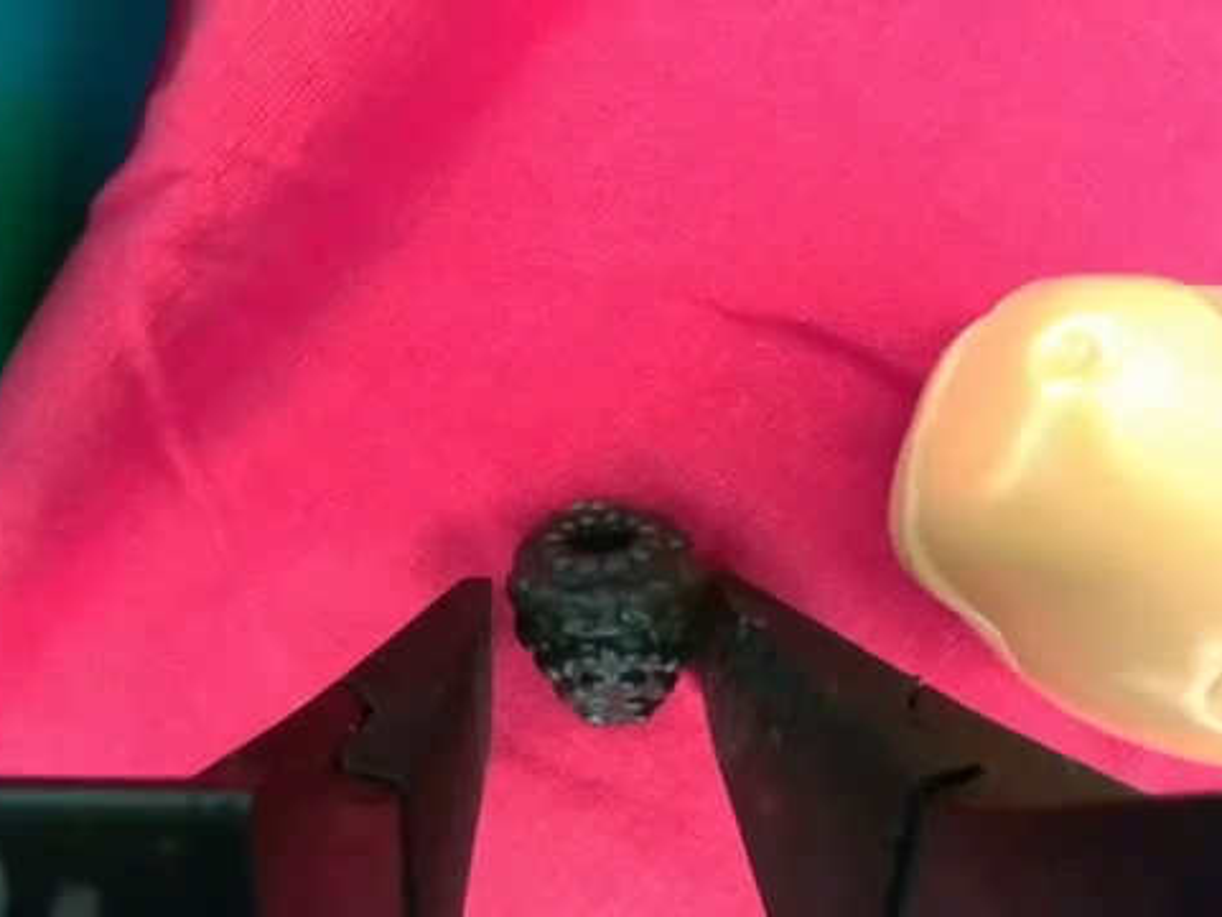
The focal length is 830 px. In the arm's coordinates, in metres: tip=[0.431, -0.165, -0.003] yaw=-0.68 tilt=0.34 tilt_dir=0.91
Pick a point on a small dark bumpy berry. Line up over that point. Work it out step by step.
Small dark bumpy berry: pixel (607, 576)
Going straight down, the gripper lands at: (575, 611)
Offset right in the picture ~ 0.002 m
Offset up in the picture ~ 0.007 m
Picture right, in the arm's axes = (cos(yaw), sin(yaw)) = (cos(-0.68), sin(-0.68)) = (0.778, -0.629)
Picture up, in the arm's axes = (-sin(yaw), cos(yaw)) = (0.629, 0.778)
Move = offset right * picture right + offset up * picture up = 0.002 * (0.778, -0.629) + 0.007 * (0.629, 0.778) = (0.006, 0.004) m
New position = tip + move = (0.431, -0.165) + (0.006, 0.004) = (0.437, -0.161) m
Distance to move = sqrt(0.006**2 + 0.004**2) = 0.007 m
Lined up to begin with (within 0.02 m)? 0.007 < 0.02, so yes
